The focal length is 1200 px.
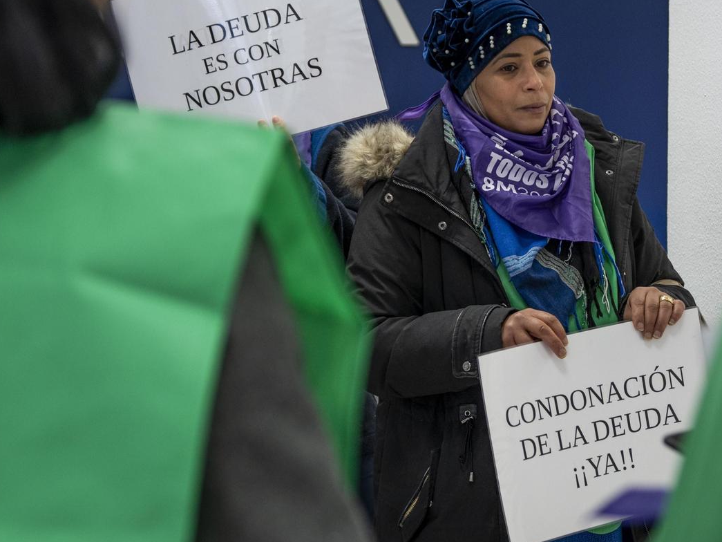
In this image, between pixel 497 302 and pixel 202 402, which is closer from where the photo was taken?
pixel 202 402

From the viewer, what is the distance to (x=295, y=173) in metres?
1.03

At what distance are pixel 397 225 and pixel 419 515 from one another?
653mm

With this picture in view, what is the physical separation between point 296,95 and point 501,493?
3.63ft

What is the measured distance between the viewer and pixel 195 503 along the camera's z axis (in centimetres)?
90

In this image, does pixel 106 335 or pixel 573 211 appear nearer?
pixel 106 335

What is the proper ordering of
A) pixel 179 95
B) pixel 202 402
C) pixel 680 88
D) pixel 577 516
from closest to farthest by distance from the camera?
pixel 202 402
pixel 577 516
pixel 179 95
pixel 680 88

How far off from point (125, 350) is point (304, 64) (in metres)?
2.11

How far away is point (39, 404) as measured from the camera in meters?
0.90

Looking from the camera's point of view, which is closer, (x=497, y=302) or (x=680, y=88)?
(x=497, y=302)

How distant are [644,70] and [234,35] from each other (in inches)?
87.7

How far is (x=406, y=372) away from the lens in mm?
2594

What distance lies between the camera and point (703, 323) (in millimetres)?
2652

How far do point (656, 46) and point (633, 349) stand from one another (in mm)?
2394

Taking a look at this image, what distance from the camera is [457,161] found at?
2792 mm

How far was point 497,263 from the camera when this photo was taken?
106 inches

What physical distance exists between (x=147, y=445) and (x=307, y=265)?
221 millimetres

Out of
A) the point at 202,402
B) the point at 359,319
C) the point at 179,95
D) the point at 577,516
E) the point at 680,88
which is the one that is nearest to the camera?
the point at 202,402

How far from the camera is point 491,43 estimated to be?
2913 mm

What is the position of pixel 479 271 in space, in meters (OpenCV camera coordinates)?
(0.26, 0.00, 2.70)

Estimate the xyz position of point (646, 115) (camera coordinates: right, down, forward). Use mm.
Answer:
(1101, -601, 4656)

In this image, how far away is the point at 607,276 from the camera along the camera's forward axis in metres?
2.71

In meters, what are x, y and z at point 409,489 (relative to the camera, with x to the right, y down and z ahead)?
(0.11, 0.48, 2.63)
